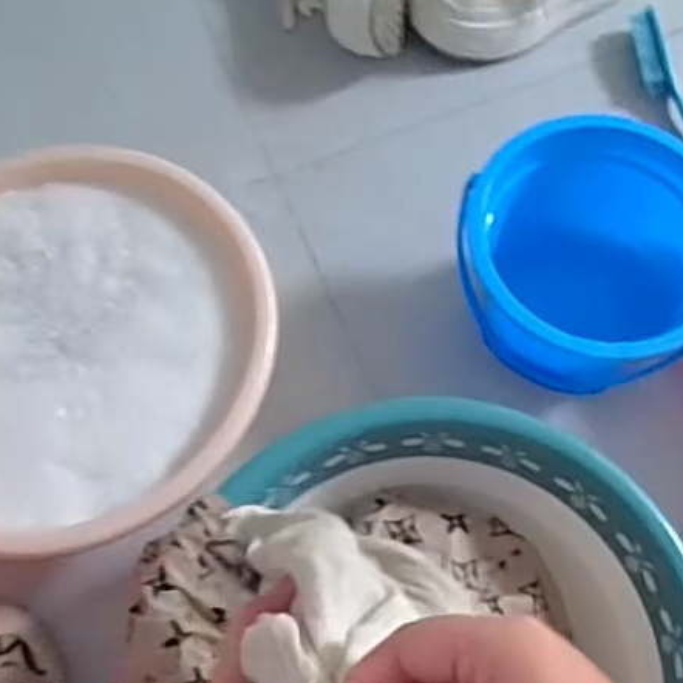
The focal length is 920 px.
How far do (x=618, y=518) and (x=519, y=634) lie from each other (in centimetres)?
36.6

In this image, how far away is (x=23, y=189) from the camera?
77.3 cm

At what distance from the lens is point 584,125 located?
27.72 inches

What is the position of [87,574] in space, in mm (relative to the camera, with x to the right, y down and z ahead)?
(-187, 171, 697)

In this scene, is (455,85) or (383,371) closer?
(383,371)

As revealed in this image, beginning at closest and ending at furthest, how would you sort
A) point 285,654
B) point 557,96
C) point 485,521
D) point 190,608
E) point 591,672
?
point 591,672 → point 285,654 → point 190,608 → point 485,521 → point 557,96

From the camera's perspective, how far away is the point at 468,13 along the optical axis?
86.3 cm

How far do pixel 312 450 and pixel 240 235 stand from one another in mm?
184

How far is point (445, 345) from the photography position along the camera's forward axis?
80.5 centimetres

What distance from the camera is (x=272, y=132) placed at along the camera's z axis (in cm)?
90.3

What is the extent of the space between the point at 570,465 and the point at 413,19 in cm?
50.2

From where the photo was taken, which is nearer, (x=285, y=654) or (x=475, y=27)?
(x=285, y=654)

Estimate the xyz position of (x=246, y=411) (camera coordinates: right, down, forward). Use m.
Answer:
(-0.070, 0.052, 0.695)

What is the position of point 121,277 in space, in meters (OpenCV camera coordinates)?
(-0.174, -0.051, 0.747)

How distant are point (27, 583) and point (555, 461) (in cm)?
40.0

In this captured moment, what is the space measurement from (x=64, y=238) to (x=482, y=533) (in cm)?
40.7

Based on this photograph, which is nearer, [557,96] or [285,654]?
[285,654]

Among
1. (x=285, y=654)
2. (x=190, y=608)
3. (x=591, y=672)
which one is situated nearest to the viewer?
(x=591, y=672)

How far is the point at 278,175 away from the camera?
0.881 m

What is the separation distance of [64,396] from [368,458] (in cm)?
23.6

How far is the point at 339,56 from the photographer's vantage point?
927 millimetres

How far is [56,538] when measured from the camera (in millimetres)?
642

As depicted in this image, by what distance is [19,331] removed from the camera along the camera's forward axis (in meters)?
0.727
